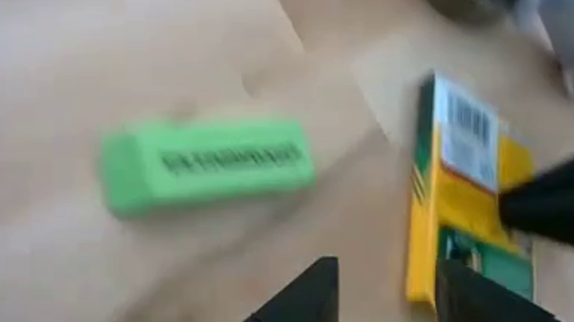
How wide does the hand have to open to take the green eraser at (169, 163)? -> 0.02 m.
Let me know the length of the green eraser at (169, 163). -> 0.06 m.
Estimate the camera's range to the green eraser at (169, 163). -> 0.12 m.
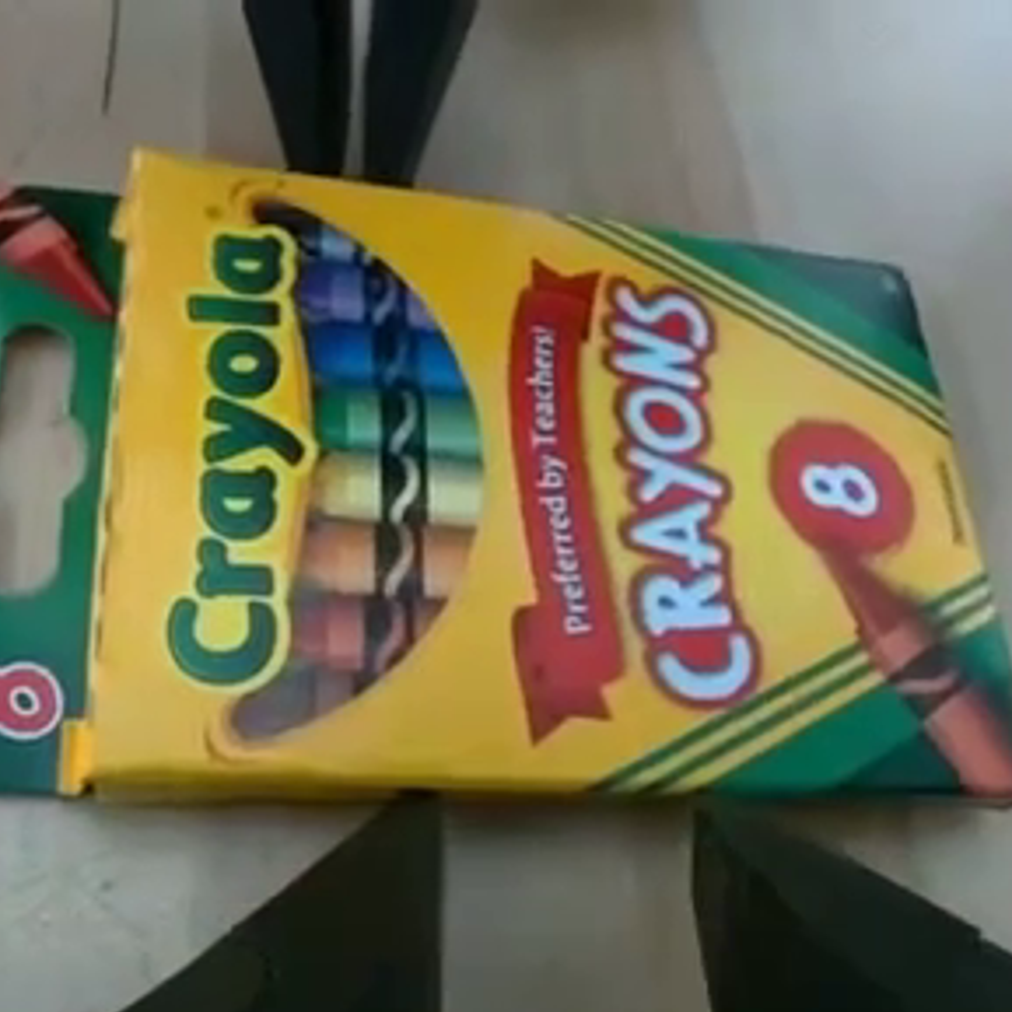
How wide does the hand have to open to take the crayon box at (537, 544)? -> 0.09 m.
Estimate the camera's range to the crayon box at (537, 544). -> 0.11 m.
